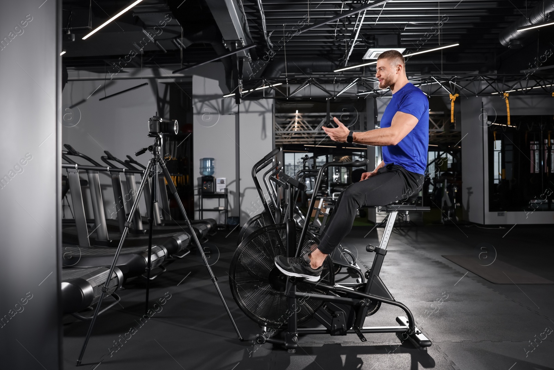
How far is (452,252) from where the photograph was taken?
5.73 meters

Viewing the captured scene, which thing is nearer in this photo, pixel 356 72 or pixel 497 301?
pixel 497 301

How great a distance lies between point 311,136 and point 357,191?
14678 mm

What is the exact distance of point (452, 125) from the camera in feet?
45.5

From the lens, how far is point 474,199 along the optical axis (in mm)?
9477

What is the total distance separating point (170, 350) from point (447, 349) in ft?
5.79

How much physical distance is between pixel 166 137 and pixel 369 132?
9.28m

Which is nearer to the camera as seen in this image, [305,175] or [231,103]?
[305,175]

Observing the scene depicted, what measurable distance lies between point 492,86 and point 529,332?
24.4ft

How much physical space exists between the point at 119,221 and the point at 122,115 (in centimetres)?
568

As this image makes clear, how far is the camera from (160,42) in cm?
739

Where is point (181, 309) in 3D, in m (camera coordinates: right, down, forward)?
(-0.82, 1.07, 3.08)

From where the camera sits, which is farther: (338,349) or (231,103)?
(231,103)

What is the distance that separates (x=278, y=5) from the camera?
21.4ft

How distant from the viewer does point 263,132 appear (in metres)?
9.23

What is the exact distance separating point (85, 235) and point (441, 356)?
3.55 metres

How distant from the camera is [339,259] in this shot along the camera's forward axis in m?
3.46

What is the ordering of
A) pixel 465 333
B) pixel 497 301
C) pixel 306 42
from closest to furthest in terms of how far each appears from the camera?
pixel 465 333 → pixel 497 301 → pixel 306 42

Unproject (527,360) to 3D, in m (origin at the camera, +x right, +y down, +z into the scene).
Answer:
(1.48, 1.04, 2.12)

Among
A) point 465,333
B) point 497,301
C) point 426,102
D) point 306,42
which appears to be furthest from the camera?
point 306,42

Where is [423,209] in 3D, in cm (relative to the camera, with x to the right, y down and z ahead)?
(90, 15, 221)

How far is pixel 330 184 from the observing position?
11664 mm

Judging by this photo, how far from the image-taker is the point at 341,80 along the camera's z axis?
853cm
